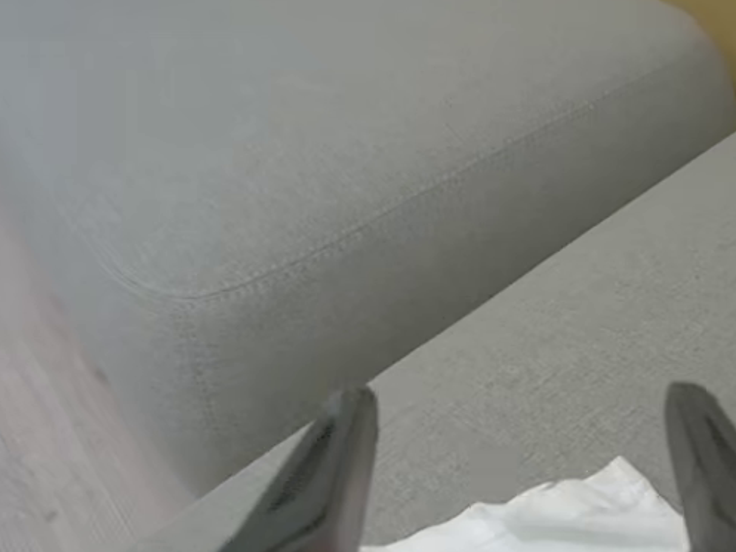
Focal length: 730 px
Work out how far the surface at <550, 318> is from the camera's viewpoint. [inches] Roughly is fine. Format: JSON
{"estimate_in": 13}
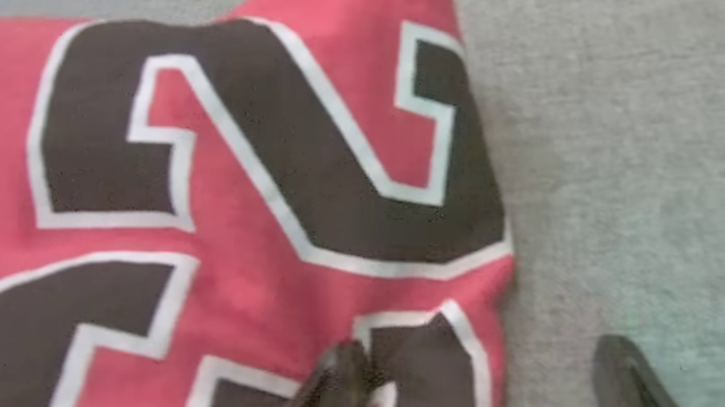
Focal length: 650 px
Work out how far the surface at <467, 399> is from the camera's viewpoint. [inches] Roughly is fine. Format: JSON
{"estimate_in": 4}
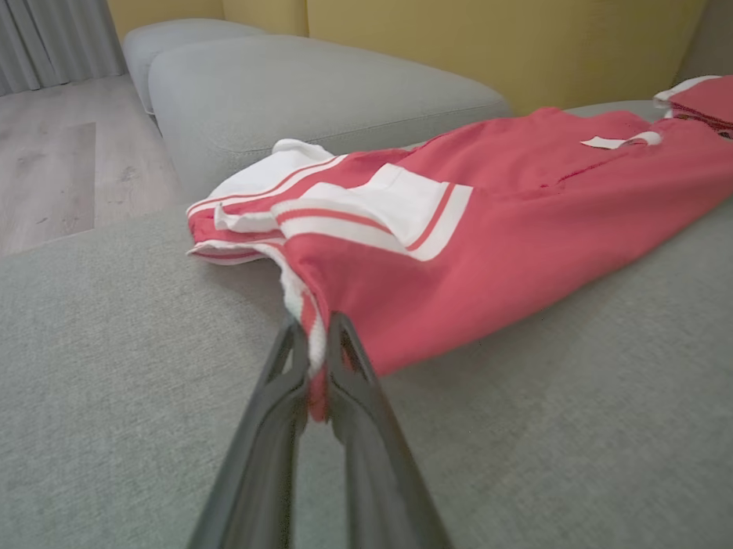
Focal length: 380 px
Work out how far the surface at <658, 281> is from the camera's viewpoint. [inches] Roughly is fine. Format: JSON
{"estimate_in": 8}
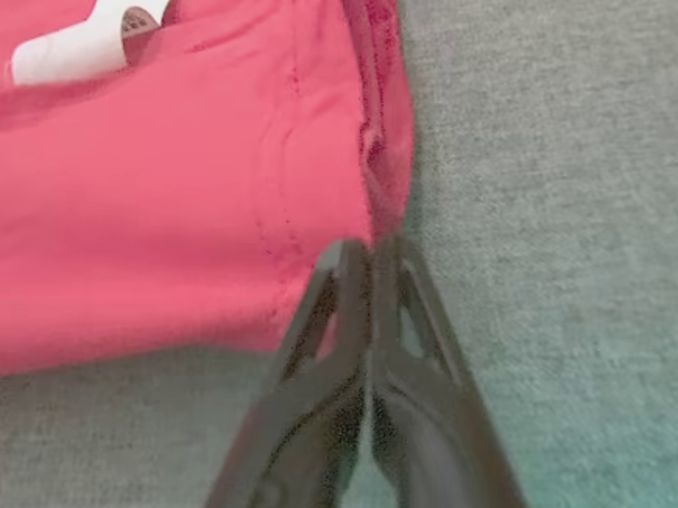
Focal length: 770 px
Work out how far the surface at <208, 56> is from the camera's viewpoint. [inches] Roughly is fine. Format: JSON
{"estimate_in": 6}
